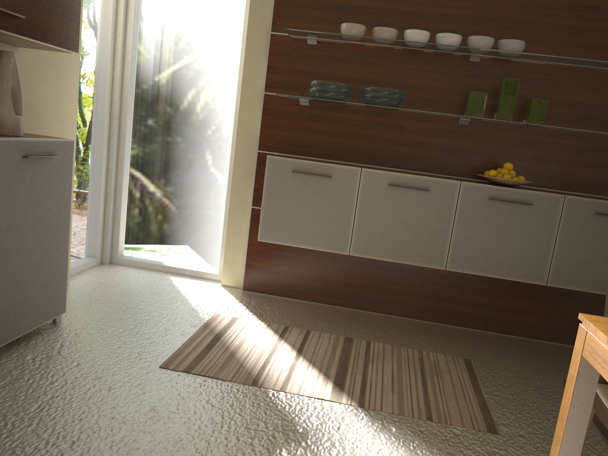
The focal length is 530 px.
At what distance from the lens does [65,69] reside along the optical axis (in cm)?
318

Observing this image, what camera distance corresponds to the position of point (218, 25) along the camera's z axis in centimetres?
382

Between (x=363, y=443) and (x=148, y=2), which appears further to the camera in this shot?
(x=148, y=2)

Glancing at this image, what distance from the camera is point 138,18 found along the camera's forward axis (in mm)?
3895

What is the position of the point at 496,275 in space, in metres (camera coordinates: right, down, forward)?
(1.20, 0.30, 3.30)

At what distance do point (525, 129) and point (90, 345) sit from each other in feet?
9.66

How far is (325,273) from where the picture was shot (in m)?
3.81

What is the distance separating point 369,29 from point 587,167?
1.69 meters

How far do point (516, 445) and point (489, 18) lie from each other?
2.56 m

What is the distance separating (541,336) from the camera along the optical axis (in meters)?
3.65

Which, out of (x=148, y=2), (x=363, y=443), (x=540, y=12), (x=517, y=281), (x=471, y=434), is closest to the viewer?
(x=363, y=443)

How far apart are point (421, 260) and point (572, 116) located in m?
1.36

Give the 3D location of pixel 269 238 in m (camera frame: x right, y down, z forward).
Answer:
(-0.23, 0.07, 3.48)

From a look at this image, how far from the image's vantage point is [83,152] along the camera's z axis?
12.2ft

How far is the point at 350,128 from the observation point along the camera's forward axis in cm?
363

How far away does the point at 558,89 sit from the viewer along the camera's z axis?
340 centimetres

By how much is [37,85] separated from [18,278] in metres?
1.14

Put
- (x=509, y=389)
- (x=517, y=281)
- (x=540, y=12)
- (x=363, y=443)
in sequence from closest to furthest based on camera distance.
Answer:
(x=363, y=443), (x=509, y=389), (x=540, y=12), (x=517, y=281)

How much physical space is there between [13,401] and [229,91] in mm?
2525

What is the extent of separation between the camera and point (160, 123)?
3.99 meters

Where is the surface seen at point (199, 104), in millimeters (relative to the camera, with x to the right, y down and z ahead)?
(-781, -922, 3923)

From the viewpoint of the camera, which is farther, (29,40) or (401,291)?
(401,291)

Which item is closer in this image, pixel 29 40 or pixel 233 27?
pixel 29 40
